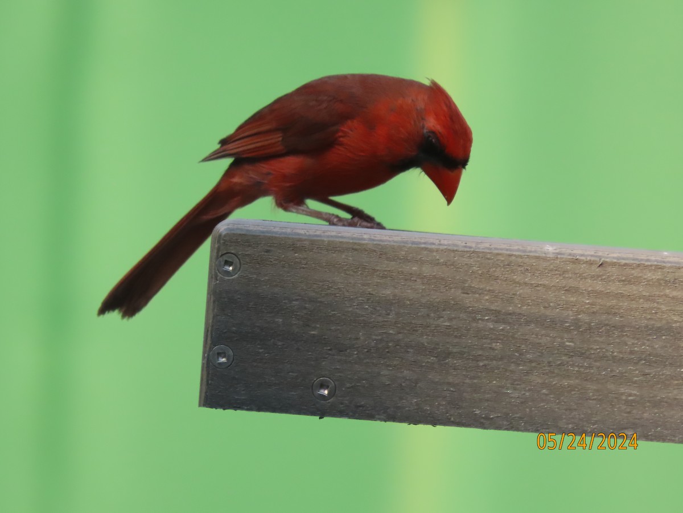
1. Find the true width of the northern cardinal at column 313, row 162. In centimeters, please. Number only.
6.8
